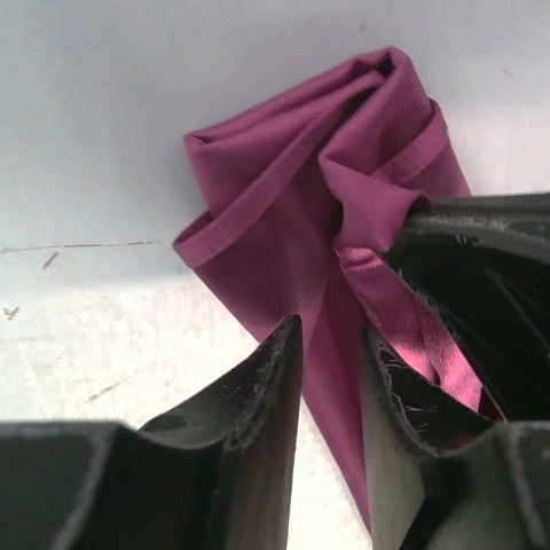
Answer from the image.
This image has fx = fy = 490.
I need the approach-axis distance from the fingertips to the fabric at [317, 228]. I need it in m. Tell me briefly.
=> To be level with the fabric at [317, 228], the gripper must still advance 0.031 m.
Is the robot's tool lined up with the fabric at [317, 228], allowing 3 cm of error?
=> Yes
